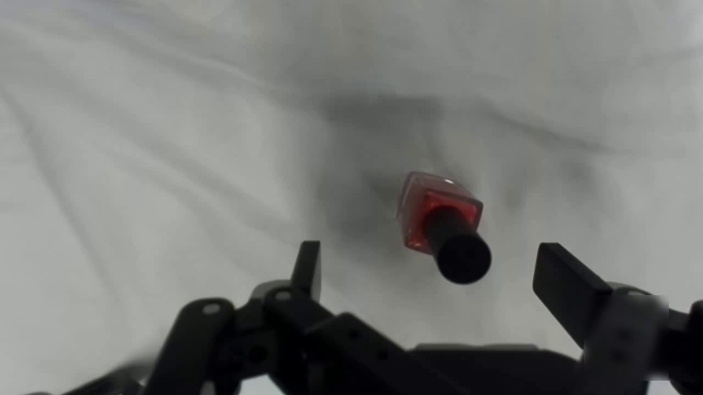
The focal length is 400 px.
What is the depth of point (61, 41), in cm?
19.2
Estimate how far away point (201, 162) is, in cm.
20.5
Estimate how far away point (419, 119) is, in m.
0.195
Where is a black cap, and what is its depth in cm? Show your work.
Position in the image: (459, 248)
Opposite edges: (435, 261), (474, 229)
Apparent size = √((474 − 435)² + (261 − 229)²) = 50 px
Actual size ≈ 1.7 cm
Distance = focal length × actual size ÷ apparent size = 400 × 1.7 ÷ 50 = 13.6 cm
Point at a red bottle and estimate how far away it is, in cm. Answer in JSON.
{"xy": [440, 210], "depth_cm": 16.0}
